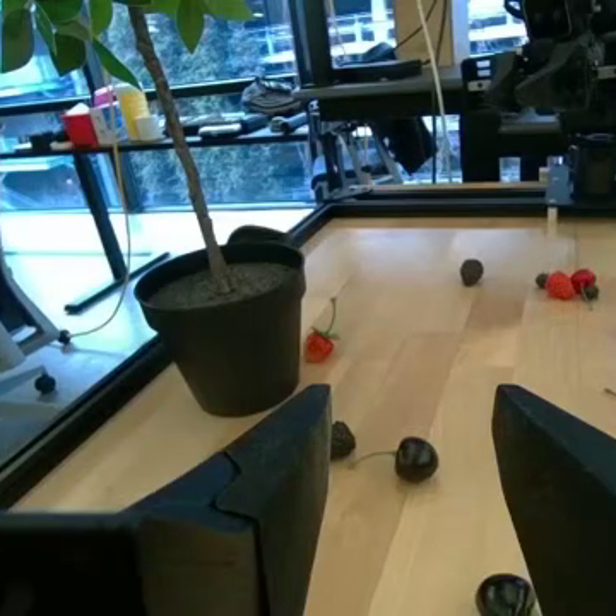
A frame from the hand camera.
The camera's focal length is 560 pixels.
**Question:** Sweeping a sheet leftward across the whole view, which ends up covered first: the strawberry at x=560, y=288 or the dark cherry at x=416, y=454?
**Answer:** The strawberry

**Question:** If y counts upward from the bottom of the image, does min(y of the strawberry at x=560, y=288, y of the dark cherry at x=416, y=454) equal the y of the strawberry at x=560, y=288?
**Answer:** No

**Question:** If you edit the photo so the dark cherry at x=416, y=454 and the strawberry at x=560, y=288 trade places, would the strawberry at x=560, y=288 then be on the left or right of the dark cherry at x=416, y=454?
**Answer:** Left

